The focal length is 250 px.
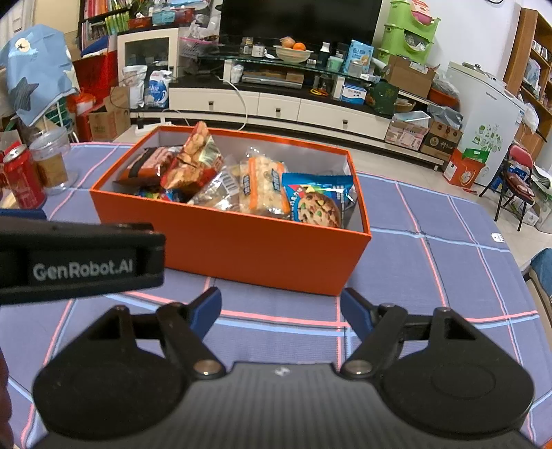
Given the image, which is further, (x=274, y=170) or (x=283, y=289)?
(x=283, y=289)

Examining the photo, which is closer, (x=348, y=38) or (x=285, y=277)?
(x=285, y=277)

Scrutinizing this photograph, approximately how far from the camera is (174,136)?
0.341m

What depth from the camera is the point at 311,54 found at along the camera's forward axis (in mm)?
1321

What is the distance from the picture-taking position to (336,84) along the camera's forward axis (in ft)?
4.442

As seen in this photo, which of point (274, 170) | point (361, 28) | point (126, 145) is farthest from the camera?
point (361, 28)

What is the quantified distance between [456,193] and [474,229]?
129.9 cm

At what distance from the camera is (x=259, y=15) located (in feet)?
4.067

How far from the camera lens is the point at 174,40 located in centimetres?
116.6

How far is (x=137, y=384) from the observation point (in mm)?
45

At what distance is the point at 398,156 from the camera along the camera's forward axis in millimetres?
1643

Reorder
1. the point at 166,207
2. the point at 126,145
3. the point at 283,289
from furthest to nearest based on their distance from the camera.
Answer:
the point at 126,145
the point at 283,289
the point at 166,207

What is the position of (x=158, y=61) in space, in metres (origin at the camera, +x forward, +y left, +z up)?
(1.326, 0.871, 1.152)

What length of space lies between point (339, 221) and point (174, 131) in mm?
273

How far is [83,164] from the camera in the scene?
40.8 cm

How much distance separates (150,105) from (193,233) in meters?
1.626

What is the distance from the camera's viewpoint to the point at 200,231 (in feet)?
0.763

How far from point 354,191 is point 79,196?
1.459 feet

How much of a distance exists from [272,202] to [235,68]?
1435mm

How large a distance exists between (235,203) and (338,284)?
0.141m

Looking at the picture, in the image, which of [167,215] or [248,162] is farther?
[248,162]

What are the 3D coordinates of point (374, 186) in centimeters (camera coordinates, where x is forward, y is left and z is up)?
(48.8, -17.8, 8.6)

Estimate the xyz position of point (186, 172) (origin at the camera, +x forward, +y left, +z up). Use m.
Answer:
(0.244, 0.101, 0.057)
